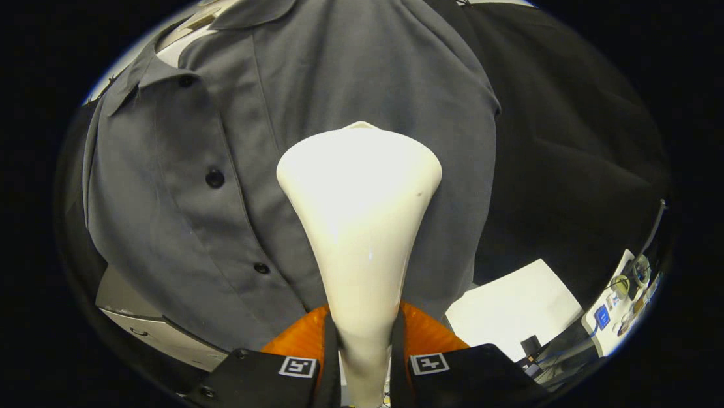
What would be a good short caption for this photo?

A gripper holds a smooth white object with a flared end up to a grey shirt.

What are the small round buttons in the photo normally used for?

Fastening clothing

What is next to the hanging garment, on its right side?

A large piece of black fabric is next to it on the right.

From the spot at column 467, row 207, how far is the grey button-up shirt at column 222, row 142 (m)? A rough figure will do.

0.21

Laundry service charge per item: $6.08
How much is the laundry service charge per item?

$6.08

